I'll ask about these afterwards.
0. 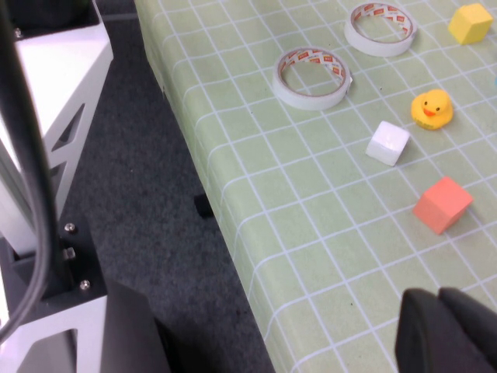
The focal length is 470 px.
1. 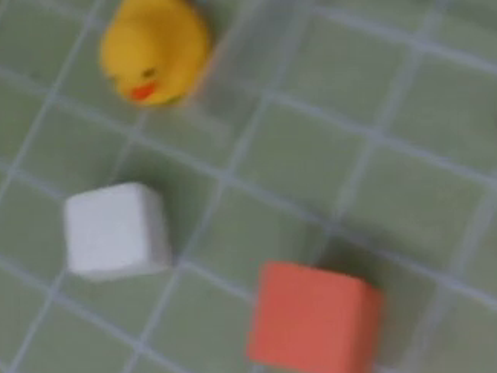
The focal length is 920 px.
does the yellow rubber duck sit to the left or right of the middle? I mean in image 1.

left

